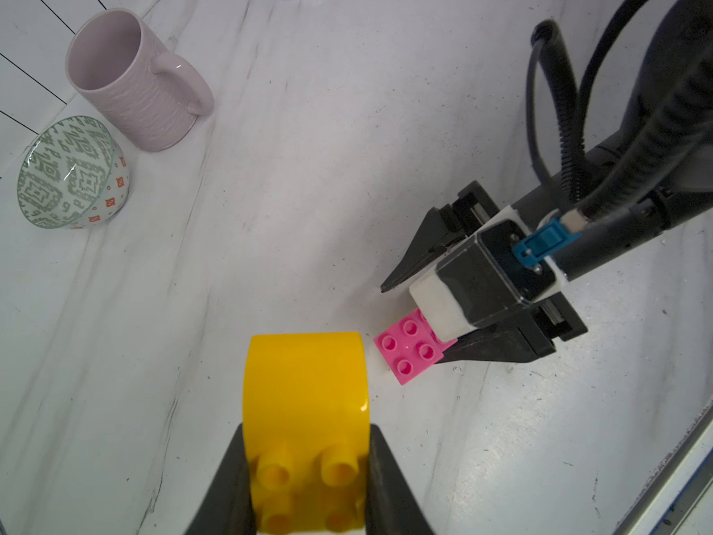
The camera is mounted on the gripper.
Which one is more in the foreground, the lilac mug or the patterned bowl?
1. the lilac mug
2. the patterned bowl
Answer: 1
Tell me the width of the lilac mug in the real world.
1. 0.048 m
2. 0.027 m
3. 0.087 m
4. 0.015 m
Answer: 3
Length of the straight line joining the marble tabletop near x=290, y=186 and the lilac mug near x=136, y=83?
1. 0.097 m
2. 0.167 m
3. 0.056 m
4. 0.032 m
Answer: 2
